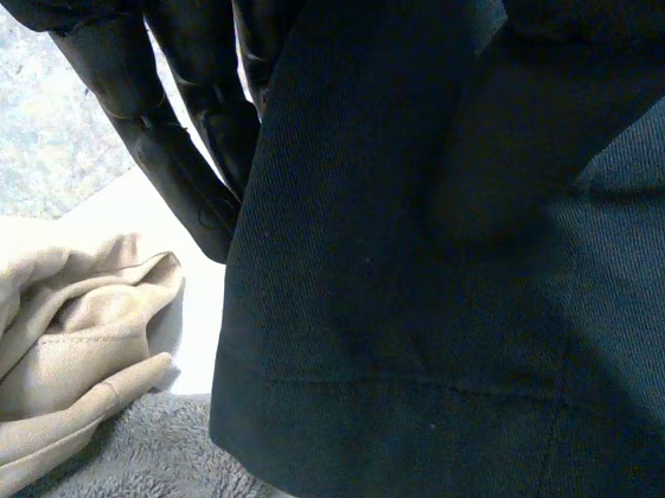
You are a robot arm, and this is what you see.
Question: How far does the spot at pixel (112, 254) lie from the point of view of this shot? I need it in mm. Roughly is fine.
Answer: 247

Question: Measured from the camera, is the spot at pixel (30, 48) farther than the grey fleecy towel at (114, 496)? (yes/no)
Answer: yes

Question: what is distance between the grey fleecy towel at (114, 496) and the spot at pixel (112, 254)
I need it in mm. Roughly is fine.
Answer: 127

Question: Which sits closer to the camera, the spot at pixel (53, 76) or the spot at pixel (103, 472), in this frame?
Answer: spot at pixel (103, 472)

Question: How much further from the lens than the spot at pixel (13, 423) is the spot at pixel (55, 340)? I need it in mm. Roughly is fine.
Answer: 27

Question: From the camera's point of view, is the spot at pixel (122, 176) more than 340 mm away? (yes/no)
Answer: yes

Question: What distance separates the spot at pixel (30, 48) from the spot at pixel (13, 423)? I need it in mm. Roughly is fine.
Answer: 500

